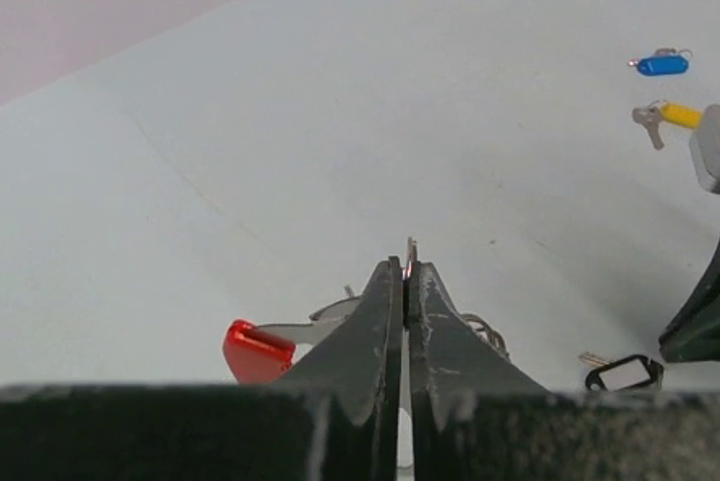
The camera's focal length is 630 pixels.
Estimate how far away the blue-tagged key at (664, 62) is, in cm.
59.9
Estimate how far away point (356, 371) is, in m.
0.085
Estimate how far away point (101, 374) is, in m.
0.434
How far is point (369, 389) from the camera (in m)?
0.077
